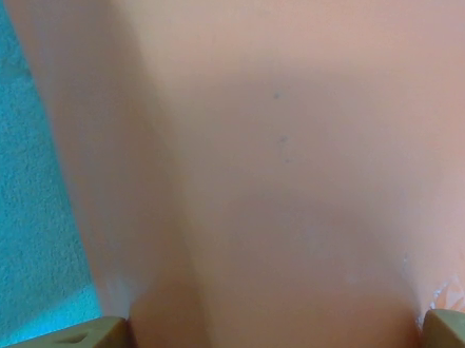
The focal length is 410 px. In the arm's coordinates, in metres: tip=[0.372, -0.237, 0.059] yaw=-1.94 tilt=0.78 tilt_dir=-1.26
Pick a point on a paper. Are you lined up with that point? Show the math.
Paper: pixel (293, 141)
Spot straight below the gripper: (272, 330)
Offset right in the picture ~ -0.005 m, ignoring height (the point only appears right of the landing spot because of the viewpoint)
Offset up in the picture ~ 0.042 m
Picture right, in the arm's axes = (cos(yaw), sin(yaw)) = (cos(-1.94), sin(-1.94)) = (-0.361, -0.933)
Picture up, in the arm's axes = (-sin(yaw), cos(yaw)) = (0.933, -0.361)
Move = offset right * picture right + offset up * picture up = -0.005 * (-0.361, -0.933) + 0.042 * (0.933, -0.361) = (0.041, -0.010) m
Target = tip + move = (0.372, -0.237) + (0.041, -0.010) = (0.413, -0.247) m
Distance to move = sqrt(0.041**2 + (-0.010)**2) = 0.042 m
Lined up (within 0.02 m)? 0.042 >= 0.02, so no
